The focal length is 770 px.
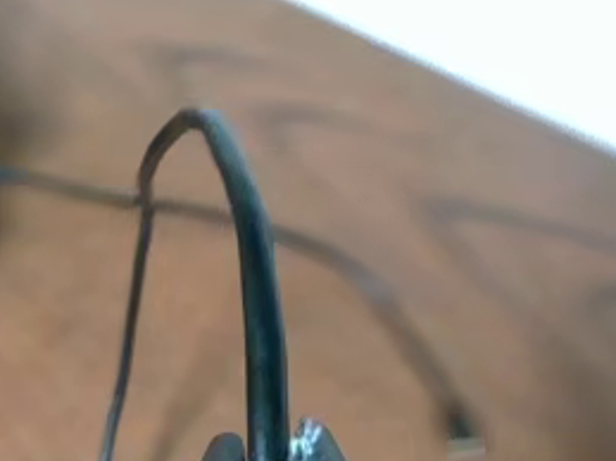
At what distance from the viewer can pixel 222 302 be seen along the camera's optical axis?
38.5 cm

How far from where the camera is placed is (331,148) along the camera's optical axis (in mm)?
447

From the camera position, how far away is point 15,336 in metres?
0.37

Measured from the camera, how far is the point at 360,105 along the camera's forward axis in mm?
468

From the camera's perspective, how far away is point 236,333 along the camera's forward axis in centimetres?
37.5

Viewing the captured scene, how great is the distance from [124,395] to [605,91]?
303 millimetres

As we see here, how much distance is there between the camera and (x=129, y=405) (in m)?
0.35

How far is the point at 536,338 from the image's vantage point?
381 mm

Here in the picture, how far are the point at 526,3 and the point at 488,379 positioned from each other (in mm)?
205

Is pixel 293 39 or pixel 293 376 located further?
pixel 293 39

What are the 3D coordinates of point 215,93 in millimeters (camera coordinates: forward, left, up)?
(470, 58, 84)

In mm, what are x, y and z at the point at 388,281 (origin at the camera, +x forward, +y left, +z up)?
(396, -40, -26)

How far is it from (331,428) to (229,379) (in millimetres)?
53

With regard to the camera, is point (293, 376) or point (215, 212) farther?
point (215, 212)

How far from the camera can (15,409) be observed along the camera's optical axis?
1.136 ft

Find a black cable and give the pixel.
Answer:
(253, 283)

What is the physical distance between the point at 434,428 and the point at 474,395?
2.6 cm

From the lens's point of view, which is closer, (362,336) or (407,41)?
(362,336)
